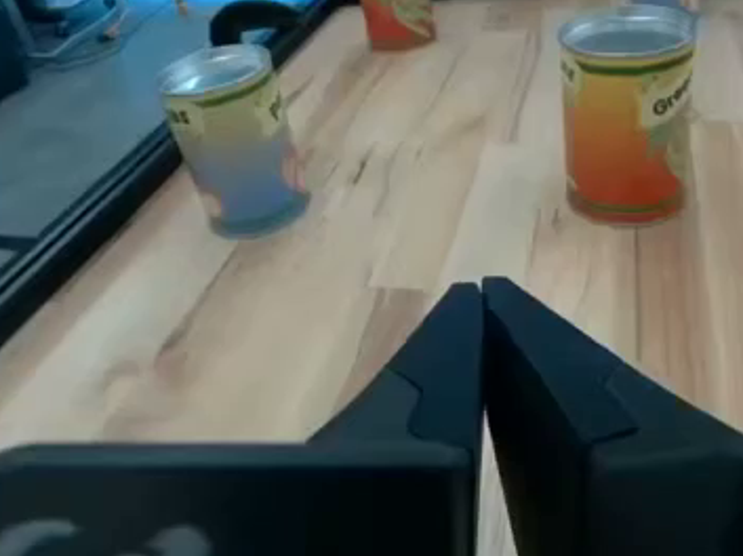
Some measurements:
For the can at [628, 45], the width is 59 millimetres.
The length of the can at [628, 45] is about 112 millimetres.
